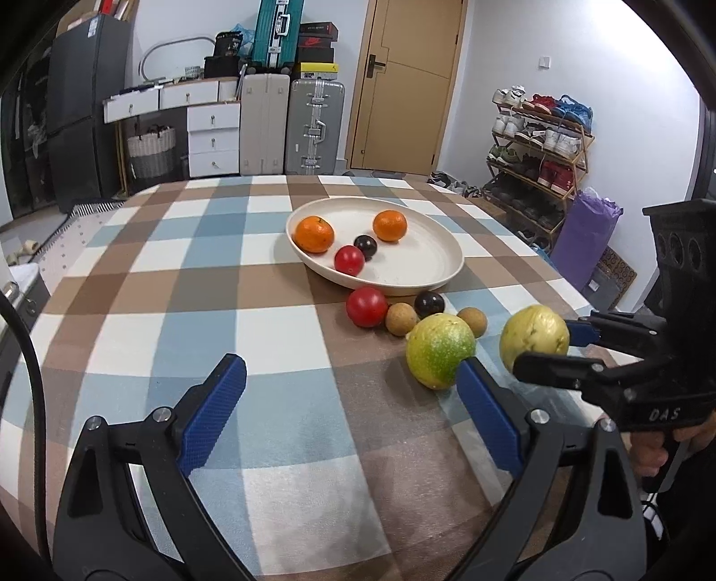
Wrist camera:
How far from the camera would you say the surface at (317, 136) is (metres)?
Roughly 1.797 metres
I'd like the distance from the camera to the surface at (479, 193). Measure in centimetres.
Roughly 217.9 centimetres
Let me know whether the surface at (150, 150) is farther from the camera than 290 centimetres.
No
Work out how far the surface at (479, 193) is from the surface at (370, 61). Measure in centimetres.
Roughly 163.9 centimetres
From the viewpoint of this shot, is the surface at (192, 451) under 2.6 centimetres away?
No
